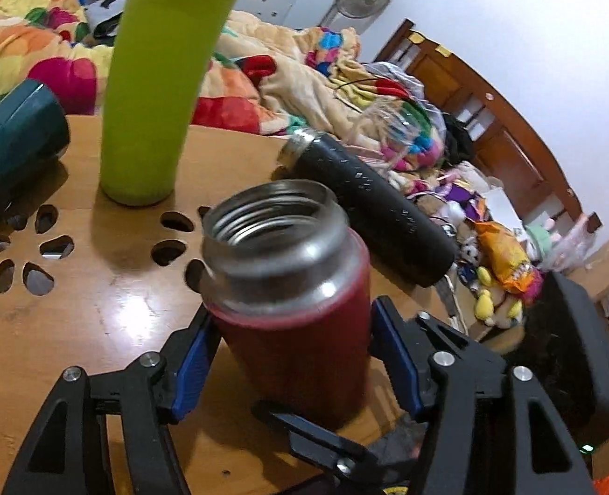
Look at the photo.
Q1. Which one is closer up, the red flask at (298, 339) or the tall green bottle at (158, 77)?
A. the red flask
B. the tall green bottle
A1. A

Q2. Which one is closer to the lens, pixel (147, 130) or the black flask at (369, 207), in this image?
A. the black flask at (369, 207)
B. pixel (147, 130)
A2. B

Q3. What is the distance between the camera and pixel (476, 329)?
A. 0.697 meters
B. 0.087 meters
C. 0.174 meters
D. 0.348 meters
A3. A

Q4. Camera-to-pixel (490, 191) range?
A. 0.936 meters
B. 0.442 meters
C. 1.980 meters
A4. A

